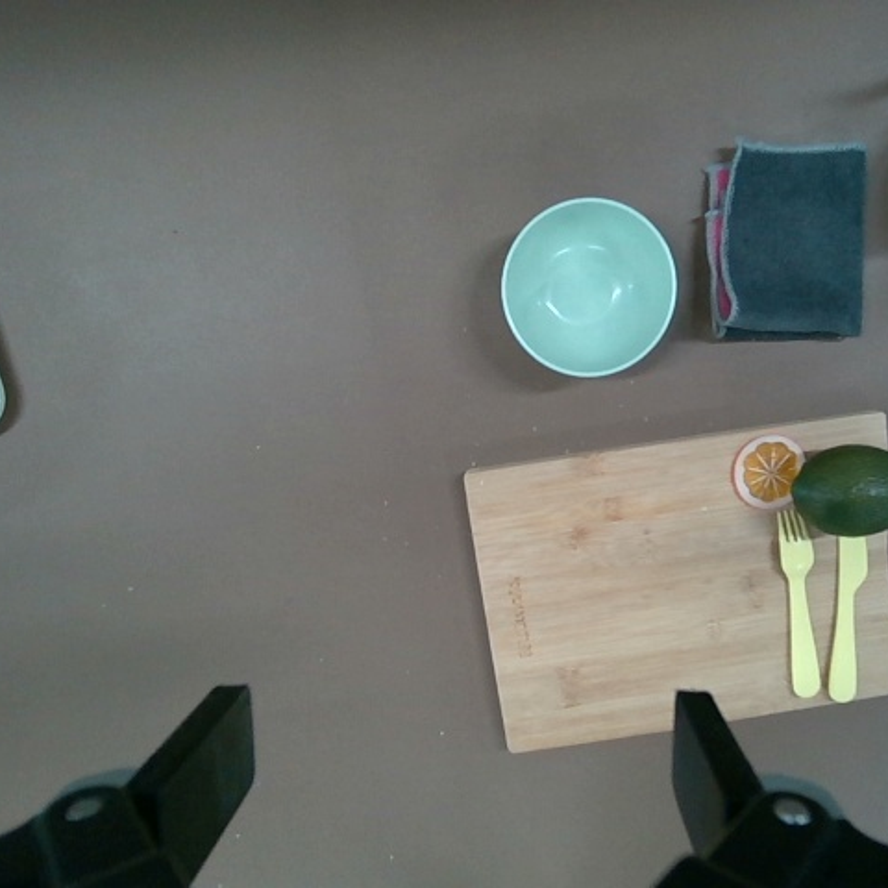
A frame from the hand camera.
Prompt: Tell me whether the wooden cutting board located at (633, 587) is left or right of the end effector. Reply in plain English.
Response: Relative to the gripper, the wooden cutting board located at (633, 587) is on the right.

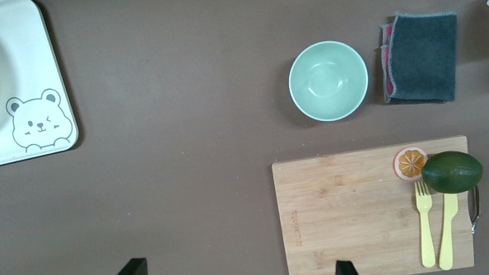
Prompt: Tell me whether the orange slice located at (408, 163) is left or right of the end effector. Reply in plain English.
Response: Relative to the gripper, the orange slice located at (408, 163) is on the right.

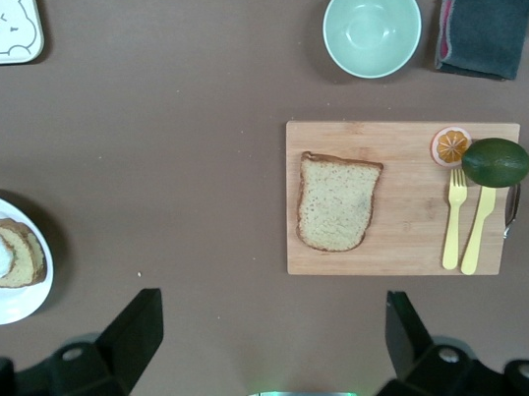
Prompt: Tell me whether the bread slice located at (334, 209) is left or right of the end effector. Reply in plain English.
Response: Relative to the gripper, the bread slice located at (334, 209) is on the right.

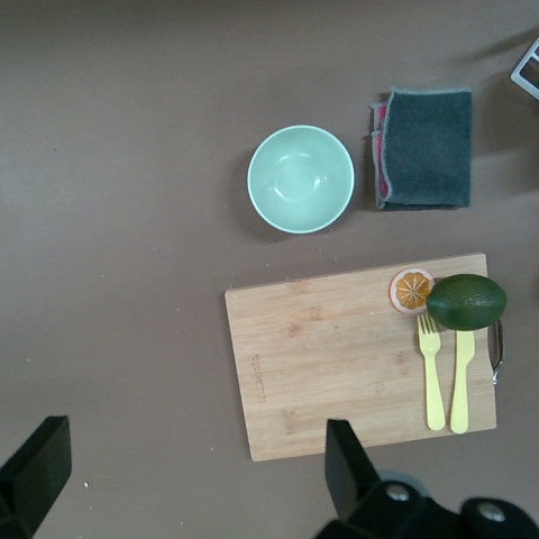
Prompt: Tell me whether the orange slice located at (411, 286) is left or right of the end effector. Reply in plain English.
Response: Relative to the gripper, the orange slice located at (411, 286) is on the right.

